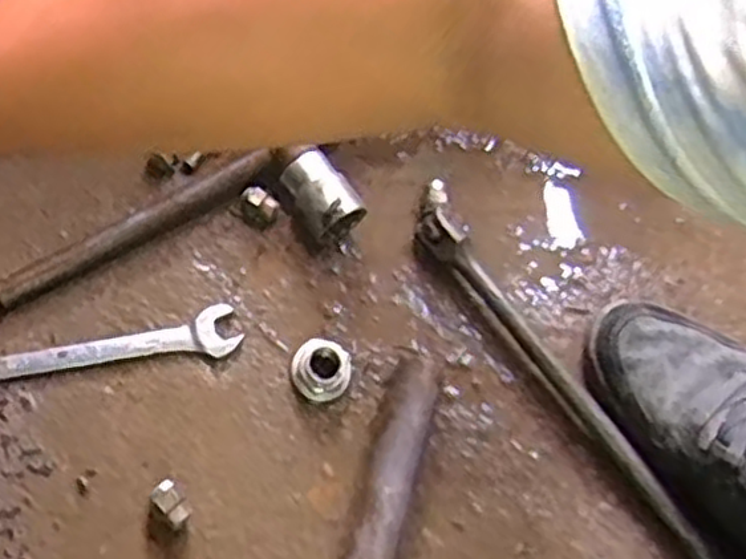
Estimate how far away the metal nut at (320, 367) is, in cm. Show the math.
Edge pixels: (320, 338), (320, 405)
Real size: about 4.6 cm
Size in the image = 405 - 338 = 67 px
Focal length: about 840 px
Distance from the camera = focal length * real size / size in the image = 840 * 4.6 / 67 = 57.7 cm
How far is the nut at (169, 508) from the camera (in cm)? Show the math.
Edge pixels: (152, 490), (189, 519)
Real size: about 3.1 cm
Size in the image = sqrt((189 - 152)^2 + (519 - 490)^2) = 47 px
Distance from the camera = focal length * real size / size in the image = 840 * 3.1 / 47 = 55.4 cm
